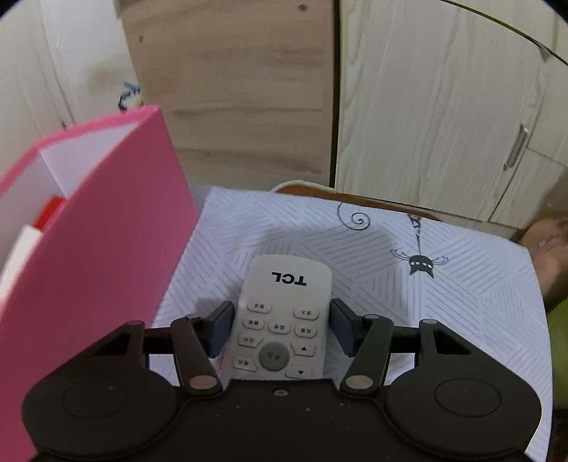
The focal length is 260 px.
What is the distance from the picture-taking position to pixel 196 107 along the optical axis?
1.679 feet

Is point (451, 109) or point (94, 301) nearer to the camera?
point (94, 301)

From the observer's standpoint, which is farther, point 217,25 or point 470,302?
point 217,25

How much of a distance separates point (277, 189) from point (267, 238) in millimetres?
434

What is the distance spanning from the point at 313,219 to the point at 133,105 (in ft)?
3.141

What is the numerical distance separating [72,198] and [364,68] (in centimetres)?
43.1

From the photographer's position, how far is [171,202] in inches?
7.32

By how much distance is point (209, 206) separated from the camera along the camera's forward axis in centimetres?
24.4

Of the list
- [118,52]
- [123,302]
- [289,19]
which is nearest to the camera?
[123,302]

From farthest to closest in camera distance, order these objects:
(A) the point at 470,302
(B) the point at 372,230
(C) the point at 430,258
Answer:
(B) the point at 372,230
(C) the point at 430,258
(A) the point at 470,302

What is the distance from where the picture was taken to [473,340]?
14.2 centimetres

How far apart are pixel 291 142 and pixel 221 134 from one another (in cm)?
16.6

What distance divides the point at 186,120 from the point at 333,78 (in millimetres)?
349

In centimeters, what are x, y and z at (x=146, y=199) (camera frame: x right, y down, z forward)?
(-8.7, -3.0, 15.5)

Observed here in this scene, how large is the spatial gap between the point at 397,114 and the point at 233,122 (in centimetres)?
33.9

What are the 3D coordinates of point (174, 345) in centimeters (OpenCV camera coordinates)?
(-3.4, 3.2, 7.5)

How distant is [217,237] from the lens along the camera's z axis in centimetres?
21.9

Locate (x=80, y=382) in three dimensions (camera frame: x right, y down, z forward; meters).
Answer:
(-0.051, 0.035, 0.046)

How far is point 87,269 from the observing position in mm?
109

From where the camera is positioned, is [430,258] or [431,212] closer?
[430,258]

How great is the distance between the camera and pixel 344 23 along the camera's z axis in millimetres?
295

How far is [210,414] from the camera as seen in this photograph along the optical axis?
4.6 cm

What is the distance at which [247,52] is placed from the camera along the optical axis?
1.276 feet
